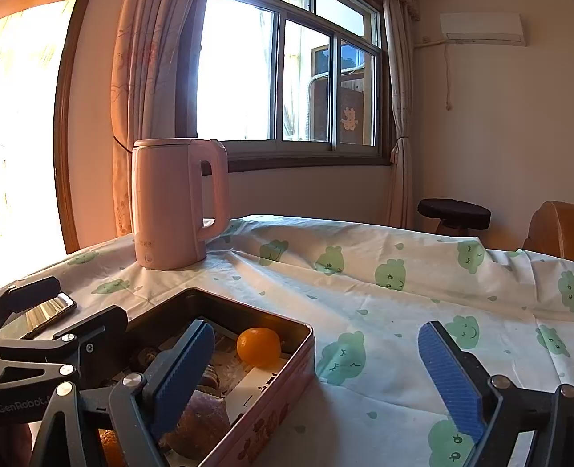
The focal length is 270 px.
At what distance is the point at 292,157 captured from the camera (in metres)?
1.518

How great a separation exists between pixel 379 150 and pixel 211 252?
2045 millimetres

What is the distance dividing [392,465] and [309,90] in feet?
6.212

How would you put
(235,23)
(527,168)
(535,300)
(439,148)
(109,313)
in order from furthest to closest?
(439,148)
(527,168)
(235,23)
(535,300)
(109,313)

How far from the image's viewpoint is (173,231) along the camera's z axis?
1.391 feet

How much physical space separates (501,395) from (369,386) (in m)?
0.167

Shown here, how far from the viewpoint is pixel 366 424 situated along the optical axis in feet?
0.513

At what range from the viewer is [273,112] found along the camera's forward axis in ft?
4.765

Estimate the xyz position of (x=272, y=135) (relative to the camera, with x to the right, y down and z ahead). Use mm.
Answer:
(-87, -558, 1489)

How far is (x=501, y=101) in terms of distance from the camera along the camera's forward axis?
1574mm

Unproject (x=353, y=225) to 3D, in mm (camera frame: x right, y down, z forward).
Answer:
(107, -14, 435)

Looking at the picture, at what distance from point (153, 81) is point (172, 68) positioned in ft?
0.472

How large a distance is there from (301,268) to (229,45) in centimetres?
136.3

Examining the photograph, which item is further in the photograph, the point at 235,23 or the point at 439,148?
the point at 439,148

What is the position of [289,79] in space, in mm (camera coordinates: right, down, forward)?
(-6, -955, 1509)

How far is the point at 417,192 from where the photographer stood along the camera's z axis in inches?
92.07

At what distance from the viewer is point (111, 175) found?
0.895m

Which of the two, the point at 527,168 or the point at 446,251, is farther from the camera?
the point at 527,168

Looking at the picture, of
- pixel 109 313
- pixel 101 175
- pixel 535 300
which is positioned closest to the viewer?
pixel 109 313

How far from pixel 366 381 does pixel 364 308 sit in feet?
0.388

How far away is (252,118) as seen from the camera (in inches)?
55.68

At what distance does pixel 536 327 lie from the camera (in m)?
0.215

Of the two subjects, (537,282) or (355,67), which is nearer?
(537,282)
